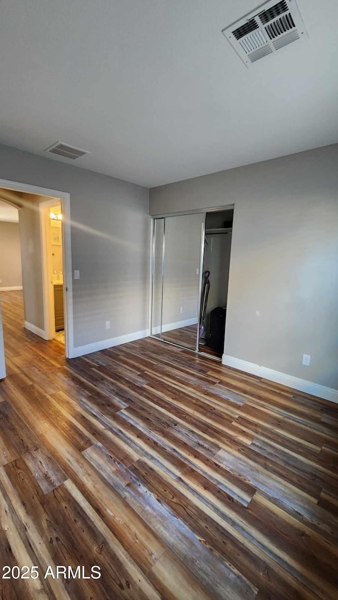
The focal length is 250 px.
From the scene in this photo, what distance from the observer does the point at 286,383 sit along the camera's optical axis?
9.91 feet

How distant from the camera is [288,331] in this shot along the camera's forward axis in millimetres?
2959

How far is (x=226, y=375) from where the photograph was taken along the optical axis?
3.23 m

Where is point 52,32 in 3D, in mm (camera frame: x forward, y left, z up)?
(1315, 626, 1431)

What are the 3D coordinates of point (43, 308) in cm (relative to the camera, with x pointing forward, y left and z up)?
(427, 219, -15)

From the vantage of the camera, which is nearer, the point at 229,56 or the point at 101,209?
the point at 229,56

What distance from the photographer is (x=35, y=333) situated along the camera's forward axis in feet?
15.0

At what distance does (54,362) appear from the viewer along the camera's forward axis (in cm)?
345

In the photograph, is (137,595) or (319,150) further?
(319,150)

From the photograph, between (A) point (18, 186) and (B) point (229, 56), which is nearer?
(B) point (229, 56)

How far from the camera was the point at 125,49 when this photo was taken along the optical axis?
1402 mm

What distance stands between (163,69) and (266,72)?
25.7 inches

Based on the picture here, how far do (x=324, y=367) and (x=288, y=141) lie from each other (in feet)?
7.91

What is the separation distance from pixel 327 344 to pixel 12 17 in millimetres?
3479

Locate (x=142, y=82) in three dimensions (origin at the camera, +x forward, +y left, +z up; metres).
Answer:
(1.66, 0.18, 1.48)

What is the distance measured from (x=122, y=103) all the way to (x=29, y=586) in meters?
2.95

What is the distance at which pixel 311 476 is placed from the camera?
5.83ft

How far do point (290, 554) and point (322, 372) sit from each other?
1899 millimetres

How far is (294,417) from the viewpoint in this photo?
8.00ft

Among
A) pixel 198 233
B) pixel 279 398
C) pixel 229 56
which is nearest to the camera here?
pixel 229 56

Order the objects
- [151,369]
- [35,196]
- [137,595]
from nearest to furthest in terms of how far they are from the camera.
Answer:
[137,595], [151,369], [35,196]

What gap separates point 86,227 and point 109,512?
10.6 feet

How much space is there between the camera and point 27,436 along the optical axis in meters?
2.04
